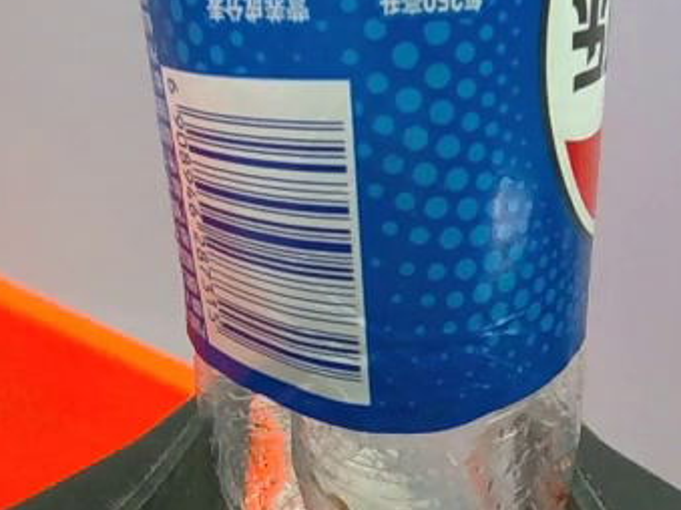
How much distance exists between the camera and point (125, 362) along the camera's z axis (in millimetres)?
390

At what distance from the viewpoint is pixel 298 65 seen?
7.1 centimetres

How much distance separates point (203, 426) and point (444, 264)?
0.181ft

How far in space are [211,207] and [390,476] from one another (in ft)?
0.12

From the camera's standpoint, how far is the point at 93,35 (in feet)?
2.15

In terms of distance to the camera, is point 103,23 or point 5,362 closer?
point 5,362

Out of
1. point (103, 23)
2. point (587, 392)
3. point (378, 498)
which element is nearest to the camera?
point (378, 498)

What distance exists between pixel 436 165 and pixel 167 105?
0.099ft

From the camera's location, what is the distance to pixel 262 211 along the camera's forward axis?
3.13 inches

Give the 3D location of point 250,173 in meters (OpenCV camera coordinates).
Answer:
(-0.009, -0.008, 0.078)

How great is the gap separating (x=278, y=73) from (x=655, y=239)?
2.309 ft

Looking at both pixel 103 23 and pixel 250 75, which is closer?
pixel 250 75

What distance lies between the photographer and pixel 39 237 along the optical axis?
0.72m

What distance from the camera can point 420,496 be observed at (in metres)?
0.09

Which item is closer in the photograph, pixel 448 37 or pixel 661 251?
pixel 448 37

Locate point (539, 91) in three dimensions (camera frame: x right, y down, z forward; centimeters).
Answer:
(1.9, -1.5, 7.4)

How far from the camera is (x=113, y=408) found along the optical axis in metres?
0.40

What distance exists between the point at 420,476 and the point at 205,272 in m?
0.03

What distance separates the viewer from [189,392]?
38.0cm

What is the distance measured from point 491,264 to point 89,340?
0.35 m

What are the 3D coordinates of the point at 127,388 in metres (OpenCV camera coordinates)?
(-0.104, 0.066, 0.396)

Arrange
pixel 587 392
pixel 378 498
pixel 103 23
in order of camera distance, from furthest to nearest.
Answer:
pixel 587 392
pixel 103 23
pixel 378 498

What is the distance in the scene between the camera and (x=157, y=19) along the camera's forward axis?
8.0cm
